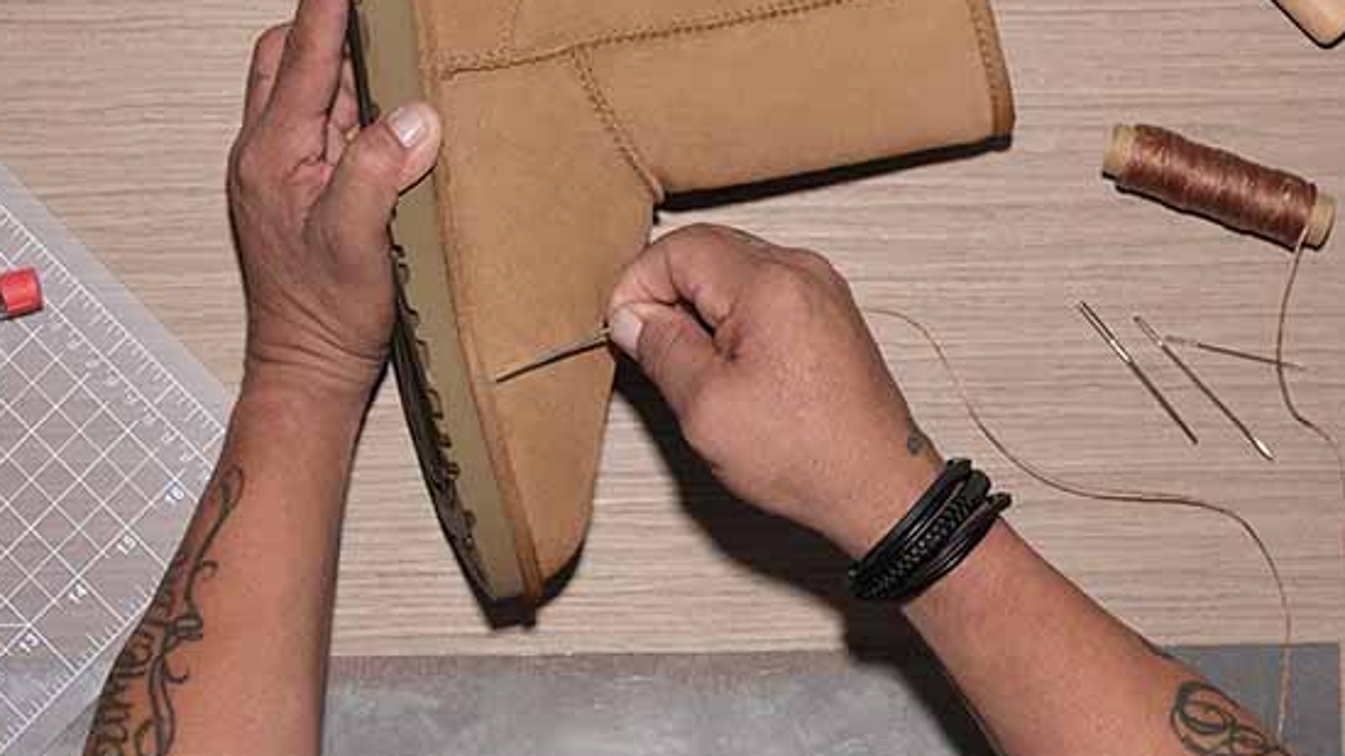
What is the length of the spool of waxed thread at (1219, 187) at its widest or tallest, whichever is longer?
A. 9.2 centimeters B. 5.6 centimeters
A. 9.2 centimeters

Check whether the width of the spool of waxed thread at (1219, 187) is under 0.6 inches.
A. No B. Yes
A. No

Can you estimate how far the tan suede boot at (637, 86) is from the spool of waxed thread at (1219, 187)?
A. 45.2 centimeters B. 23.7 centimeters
B. 23.7 centimeters

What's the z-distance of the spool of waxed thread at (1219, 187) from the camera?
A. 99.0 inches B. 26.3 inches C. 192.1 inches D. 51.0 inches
D. 51.0 inches

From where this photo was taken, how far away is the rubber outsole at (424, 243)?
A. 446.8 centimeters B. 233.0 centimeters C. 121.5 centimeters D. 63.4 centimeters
C. 121.5 centimeters

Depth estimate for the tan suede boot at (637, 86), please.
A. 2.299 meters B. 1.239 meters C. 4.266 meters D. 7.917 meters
B. 1.239 meters

